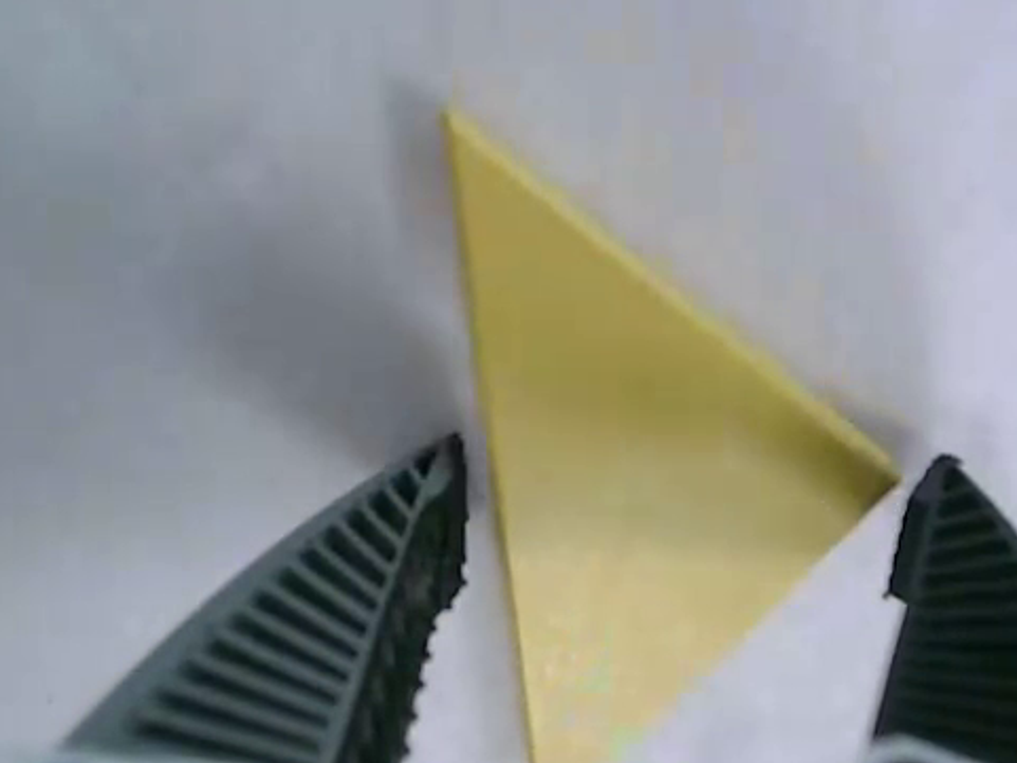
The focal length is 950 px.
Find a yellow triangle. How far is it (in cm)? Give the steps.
Location: (673, 480)
Edge pixels: (491, 462), (834, 414)
Apparent size = √((834 - 491)² + (462 - 414)²) = 346 px
Real size ≈ 4.5 cm
Depth = focal length × real size / apparent size = 950 × 4.5 / 346 = 12.4 cm
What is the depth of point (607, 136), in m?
0.112
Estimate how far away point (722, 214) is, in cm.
11.5
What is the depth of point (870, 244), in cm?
11.7
